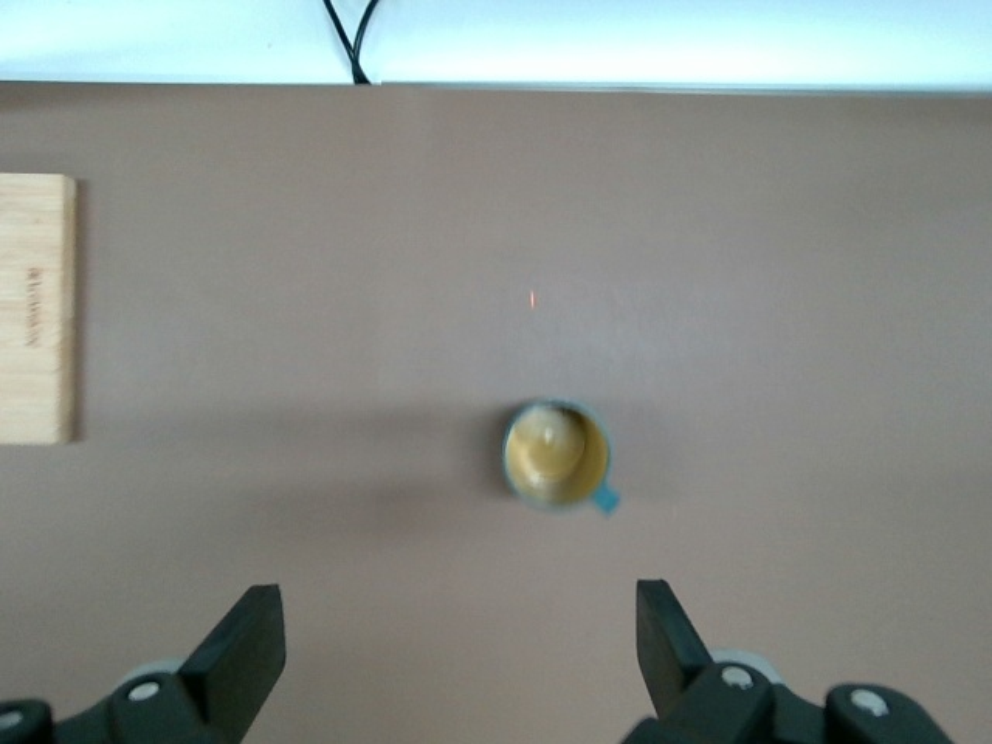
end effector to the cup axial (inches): 14.5
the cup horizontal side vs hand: right
